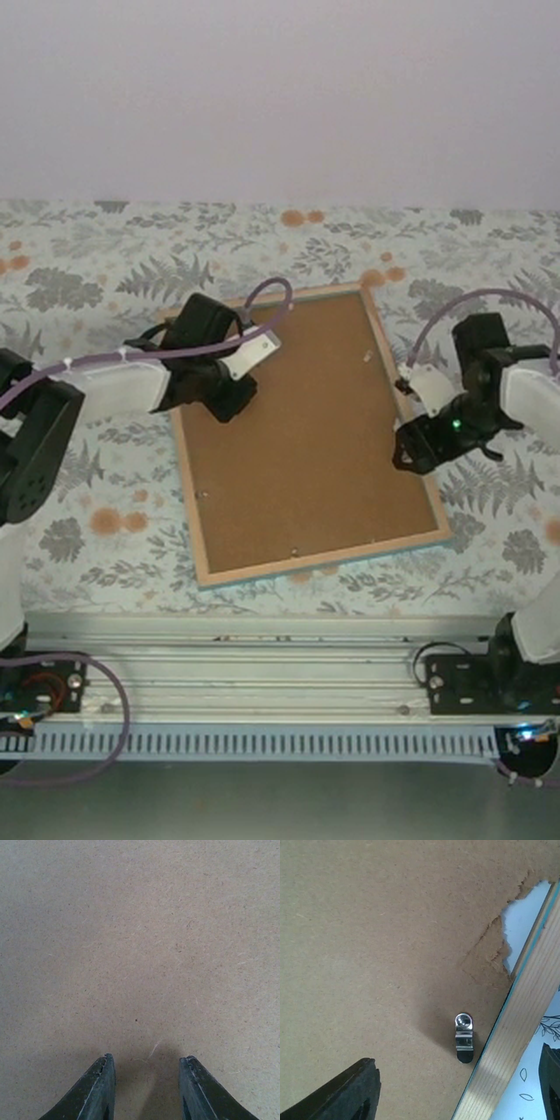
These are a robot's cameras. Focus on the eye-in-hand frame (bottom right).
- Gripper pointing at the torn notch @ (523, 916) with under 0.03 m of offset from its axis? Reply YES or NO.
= NO.
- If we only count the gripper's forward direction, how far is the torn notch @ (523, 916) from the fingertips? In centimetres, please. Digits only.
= 3.8
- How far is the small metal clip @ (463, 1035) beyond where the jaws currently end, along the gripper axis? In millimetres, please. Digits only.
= 23
